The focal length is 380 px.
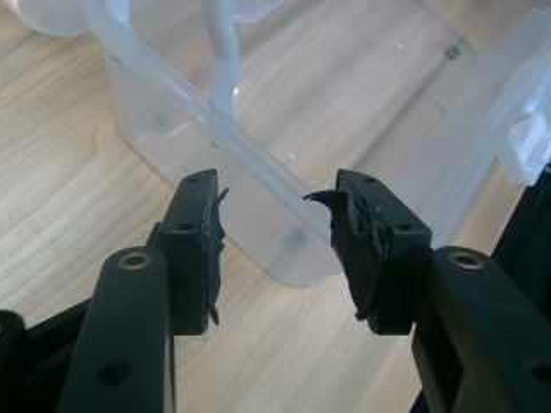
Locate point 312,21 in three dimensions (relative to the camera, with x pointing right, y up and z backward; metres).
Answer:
(0.031, 0.158, -0.320)

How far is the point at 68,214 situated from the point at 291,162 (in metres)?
0.147

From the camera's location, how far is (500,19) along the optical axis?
0.399 m

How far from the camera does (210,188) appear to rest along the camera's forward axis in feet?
0.346

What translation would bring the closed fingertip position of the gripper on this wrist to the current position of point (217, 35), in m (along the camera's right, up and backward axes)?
(-0.022, 0.068, -0.016)

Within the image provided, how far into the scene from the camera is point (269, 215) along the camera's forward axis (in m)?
0.242

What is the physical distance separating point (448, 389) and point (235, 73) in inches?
4.68

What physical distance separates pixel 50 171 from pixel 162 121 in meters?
0.074

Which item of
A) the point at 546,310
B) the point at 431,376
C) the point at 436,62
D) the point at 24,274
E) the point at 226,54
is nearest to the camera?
the point at 431,376

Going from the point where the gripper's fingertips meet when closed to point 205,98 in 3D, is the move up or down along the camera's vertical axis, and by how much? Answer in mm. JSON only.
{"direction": "up", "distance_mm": 48}

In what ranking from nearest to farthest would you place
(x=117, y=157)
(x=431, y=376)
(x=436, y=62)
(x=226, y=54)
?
(x=431, y=376), (x=226, y=54), (x=117, y=157), (x=436, y=62)

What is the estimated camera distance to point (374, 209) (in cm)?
9.0

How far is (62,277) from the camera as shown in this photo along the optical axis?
0.197 m

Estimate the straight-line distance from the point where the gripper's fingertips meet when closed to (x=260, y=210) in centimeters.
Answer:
12.8

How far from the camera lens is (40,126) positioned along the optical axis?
222mm

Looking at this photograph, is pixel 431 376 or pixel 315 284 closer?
pixel 431 376

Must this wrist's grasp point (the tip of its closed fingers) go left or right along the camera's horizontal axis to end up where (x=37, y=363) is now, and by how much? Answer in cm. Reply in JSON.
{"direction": "left", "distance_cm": 4.4}

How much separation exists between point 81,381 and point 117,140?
8.29 inches

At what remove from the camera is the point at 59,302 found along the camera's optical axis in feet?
0.632

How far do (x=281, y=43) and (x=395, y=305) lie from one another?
264mm

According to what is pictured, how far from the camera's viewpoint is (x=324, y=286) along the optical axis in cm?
23.9

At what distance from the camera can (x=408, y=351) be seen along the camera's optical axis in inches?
9.45

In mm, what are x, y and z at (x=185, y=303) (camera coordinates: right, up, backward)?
(-21, -22, -84)

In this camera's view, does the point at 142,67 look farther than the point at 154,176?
No

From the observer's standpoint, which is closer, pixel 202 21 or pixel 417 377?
pixel 417 377

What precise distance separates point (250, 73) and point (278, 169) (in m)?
0.169

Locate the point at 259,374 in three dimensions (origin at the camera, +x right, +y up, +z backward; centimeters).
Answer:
(-1.0, -9.5, -21.0)
